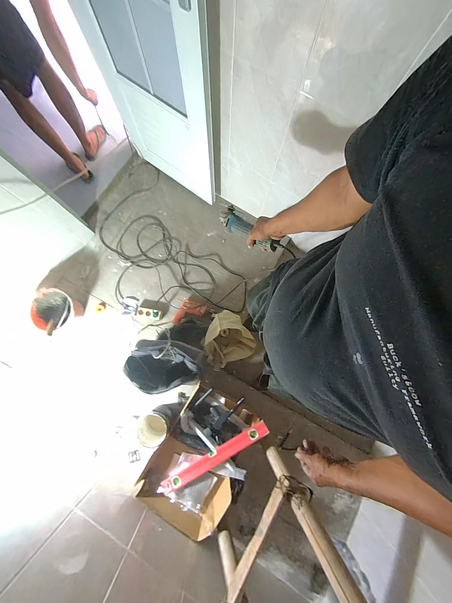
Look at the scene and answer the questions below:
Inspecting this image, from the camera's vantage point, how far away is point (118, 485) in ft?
3.340

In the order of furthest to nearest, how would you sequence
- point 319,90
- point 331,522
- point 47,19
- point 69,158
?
point 69,158, point 331,522, point 47,19, point 319,90

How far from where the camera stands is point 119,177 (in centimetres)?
142.4

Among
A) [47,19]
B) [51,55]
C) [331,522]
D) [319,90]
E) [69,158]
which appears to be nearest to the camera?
[319,90]

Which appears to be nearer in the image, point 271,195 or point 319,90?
point 319,90

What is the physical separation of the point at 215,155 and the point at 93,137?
34.07 inches

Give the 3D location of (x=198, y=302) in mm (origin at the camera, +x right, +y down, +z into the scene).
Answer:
(-168, 6, 1282)

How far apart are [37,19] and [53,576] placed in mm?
2232

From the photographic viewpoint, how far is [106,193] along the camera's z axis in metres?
1.407

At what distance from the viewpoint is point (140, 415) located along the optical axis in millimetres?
1196

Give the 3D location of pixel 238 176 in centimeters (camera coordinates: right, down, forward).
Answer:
(6.7, -69.8, 118.2)

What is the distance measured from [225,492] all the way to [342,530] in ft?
2.100

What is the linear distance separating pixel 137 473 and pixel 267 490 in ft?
2.411

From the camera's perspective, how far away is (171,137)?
1089 millimetres

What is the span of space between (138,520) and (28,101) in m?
2.069

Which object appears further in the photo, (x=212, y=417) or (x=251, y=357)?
(x=251, y=357)

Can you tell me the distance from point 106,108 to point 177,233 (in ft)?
2.686

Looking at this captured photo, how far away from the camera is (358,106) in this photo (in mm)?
678

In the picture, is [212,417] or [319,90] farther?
[212,417]

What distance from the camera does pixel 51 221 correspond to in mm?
1117

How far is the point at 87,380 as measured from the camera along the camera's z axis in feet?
3.851

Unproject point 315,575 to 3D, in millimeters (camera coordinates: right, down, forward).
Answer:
(444, 1355, 1047)

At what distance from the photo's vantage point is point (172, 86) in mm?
837
